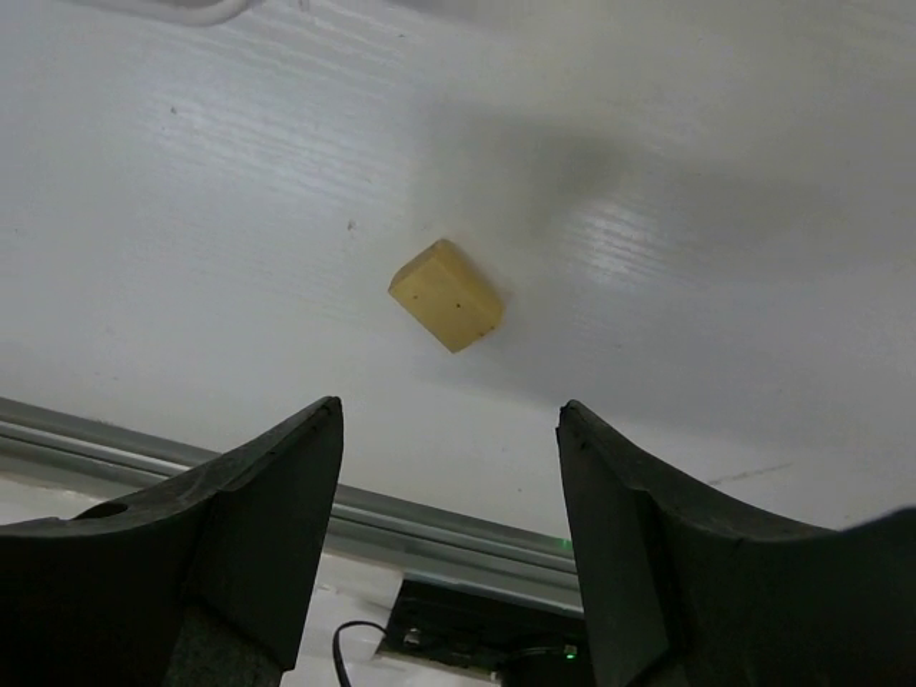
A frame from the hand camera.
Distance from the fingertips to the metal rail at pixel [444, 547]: 0.17 meters.
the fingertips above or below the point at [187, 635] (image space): Above.
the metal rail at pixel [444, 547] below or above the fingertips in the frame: Below.
